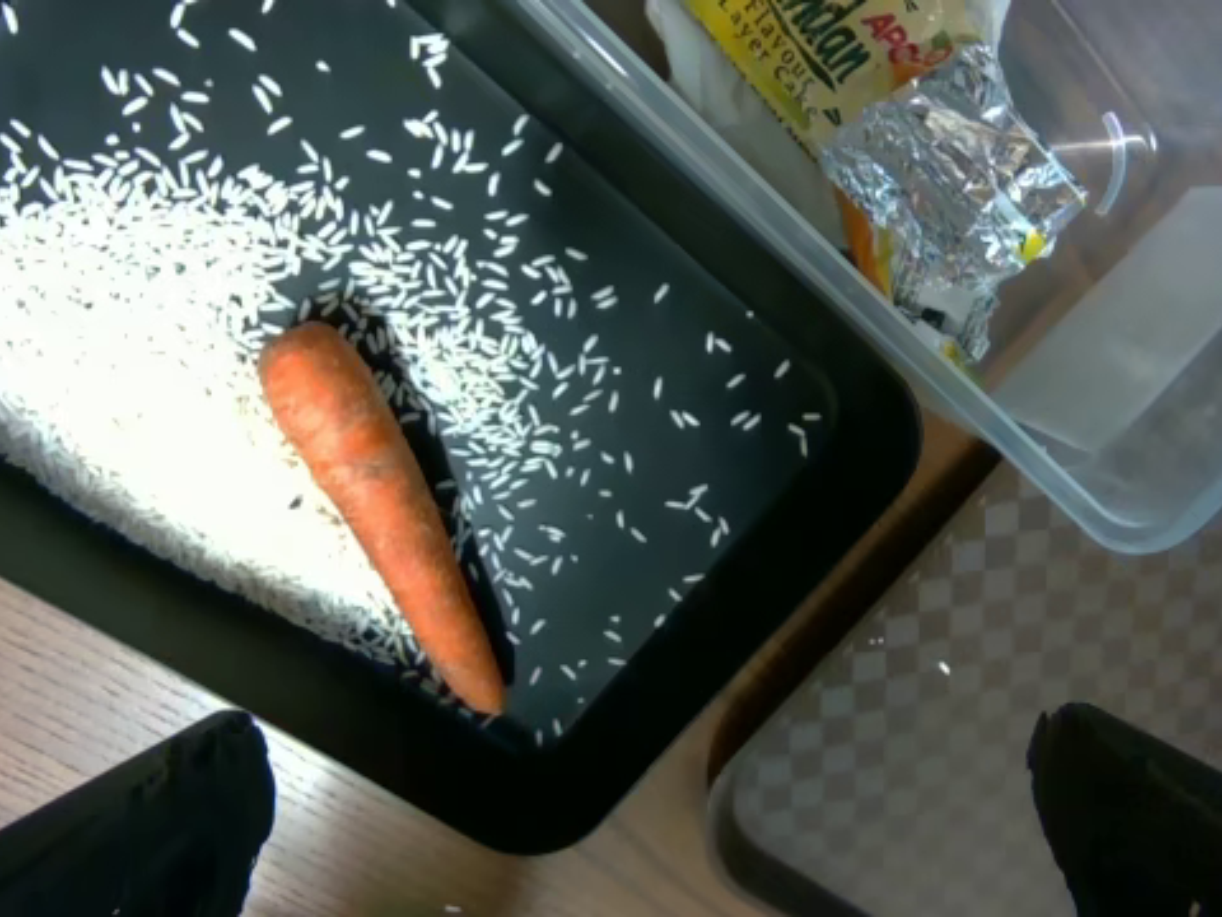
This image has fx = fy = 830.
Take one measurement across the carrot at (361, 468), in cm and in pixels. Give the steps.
Actual size: about 13.1 cm
Endpoints: (290, 333), (489, 711)
Apparent size = sqrt((489 - 290)^2 + (711 - 333)^2) = 427 px
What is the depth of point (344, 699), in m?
0.260
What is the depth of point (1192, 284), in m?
0.231
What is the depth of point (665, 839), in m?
0.312
